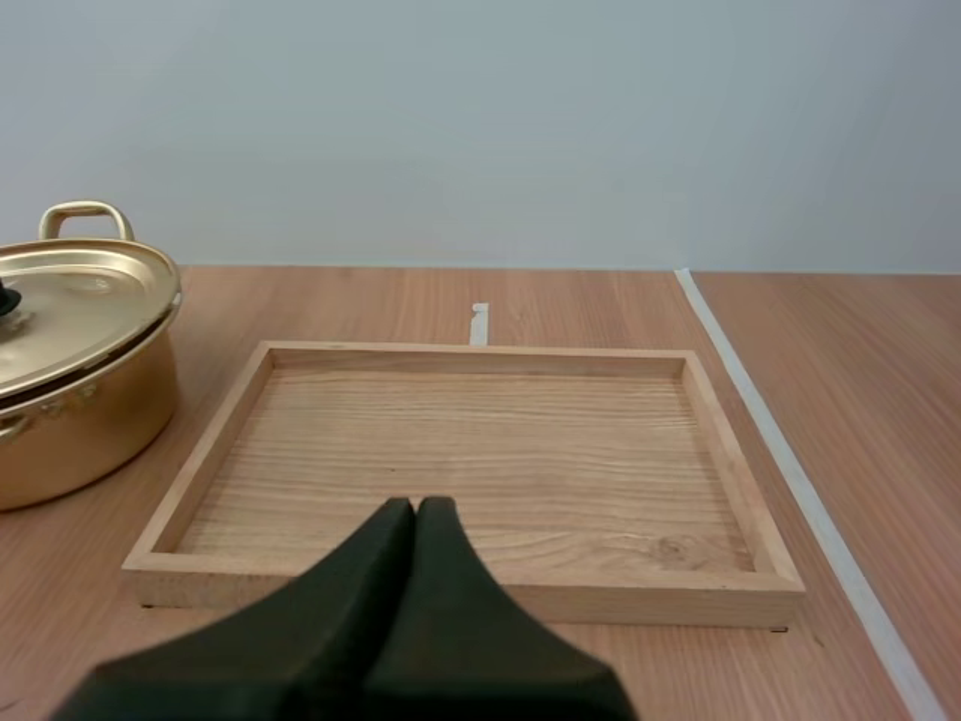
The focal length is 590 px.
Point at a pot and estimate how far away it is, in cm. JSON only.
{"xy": [87, 304], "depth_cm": 29.2}
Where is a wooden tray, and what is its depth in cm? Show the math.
Location: (595, 472)
Endpoints: (178, 475), (759, 489)
Apparent size = sqrt((759 - 178)**2 + (489 - 475)**2) = 581 px
True size ~ 26.0 cm
Distance from the camera = focal length * true size / apparent size = 590 * 26.0 / 581 = 26.4 cm
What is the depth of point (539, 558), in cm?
24.7
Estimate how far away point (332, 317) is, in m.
0.417
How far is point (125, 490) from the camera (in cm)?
28.6
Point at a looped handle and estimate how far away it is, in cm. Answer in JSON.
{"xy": [75, 209], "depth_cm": 35.3}
